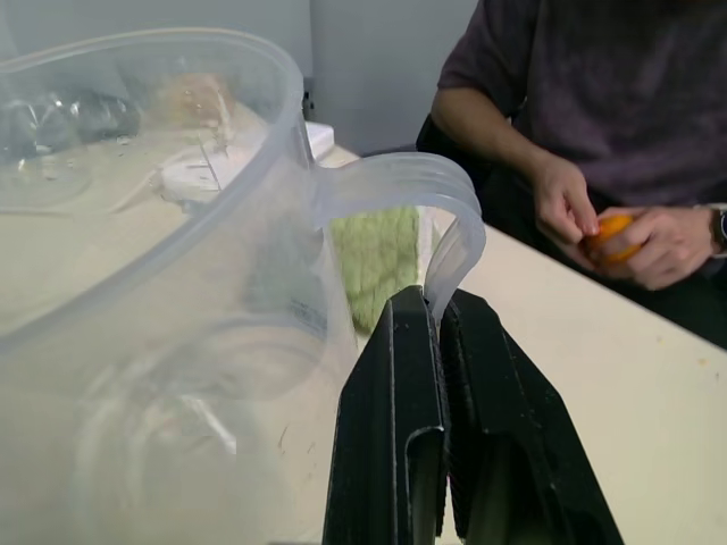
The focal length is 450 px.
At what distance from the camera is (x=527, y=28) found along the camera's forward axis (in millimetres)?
636

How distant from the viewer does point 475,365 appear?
66 mm

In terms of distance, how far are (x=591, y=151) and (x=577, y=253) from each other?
5.71 inches

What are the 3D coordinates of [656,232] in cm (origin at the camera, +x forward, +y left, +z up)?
(51.8, -34.7, 4.6)

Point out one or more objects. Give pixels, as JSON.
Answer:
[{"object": "green cloth", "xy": [379, 256]}]

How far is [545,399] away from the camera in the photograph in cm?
6.4

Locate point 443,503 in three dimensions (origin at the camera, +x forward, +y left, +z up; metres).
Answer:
(0.062, -0.012, -0.033)

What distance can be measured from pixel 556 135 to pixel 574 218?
144mm

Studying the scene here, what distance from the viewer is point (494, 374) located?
0.07 meters

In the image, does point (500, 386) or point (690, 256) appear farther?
point (690, 256)

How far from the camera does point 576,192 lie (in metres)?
0.55

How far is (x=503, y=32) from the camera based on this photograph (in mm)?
656

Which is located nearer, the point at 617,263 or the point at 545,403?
the point at 545,403

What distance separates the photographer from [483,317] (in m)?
0.07

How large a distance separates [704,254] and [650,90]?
0.679ft

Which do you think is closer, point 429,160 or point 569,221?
point 429,160

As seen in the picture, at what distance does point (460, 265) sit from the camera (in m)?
0.08
